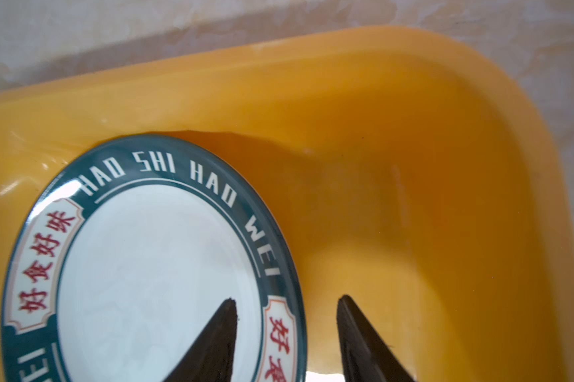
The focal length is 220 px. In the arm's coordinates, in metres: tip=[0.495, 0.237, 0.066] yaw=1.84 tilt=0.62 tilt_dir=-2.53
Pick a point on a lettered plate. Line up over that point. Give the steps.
Lettered plate: pixel (150, 236)
Where the gripper would land: (288, 300)
Error right in the picture ≈ -0.093 m
Error up in the picture ≈ 0.025 m
Picture right, in the arm's axes = (cos(yaw), sin(yaw)) = (cos(1.84), sin(1.84)) = (-0.266, 0.964)
Picture up, in the arm's axes = (-sin(yaw), cos(yaw)) = (-0.964, -0.266)
Move = error right · picture right + error up · picture up = -0.093 · (-0.266, 0.964) + 0.025 · (-0.964, -0.266) = (0.001, -0.096) m
New position = tip + move = (0.495, 0.237) + (0.001, -0.096) = (0.496, 0.141) m
Distance to move = √(0.001² + (-0.096)²) = 0.096 m
Lined up before the move (within 0.02 m)? 0.096 ≥ 0.02, so no
